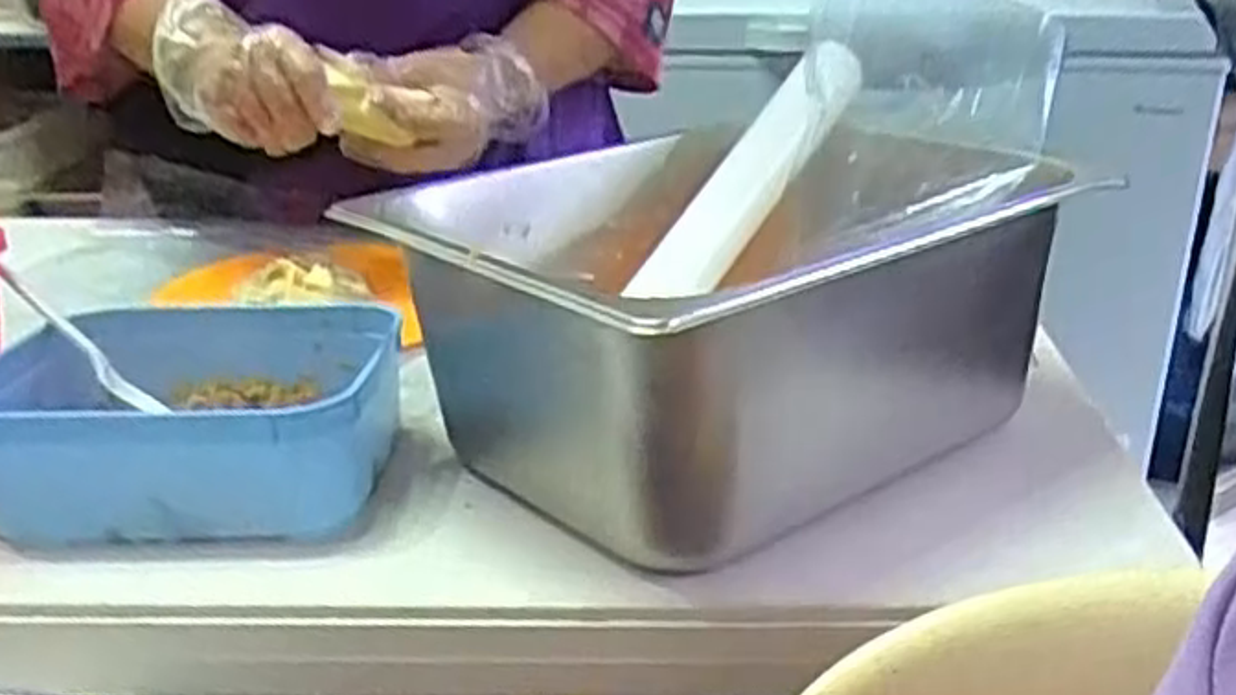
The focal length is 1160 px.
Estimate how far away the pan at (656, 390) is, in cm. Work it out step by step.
Edge pixels: (416, 315), (1076, 181)
Actual span ≈ 35.2 cm
Span in pixels = √((1076 - 416)² + (315 - 181)²) = 673 px
Distance from the camera = focal length · actual span / span in pixels = 1160 · 35.2 / 673 = 60.7 cm
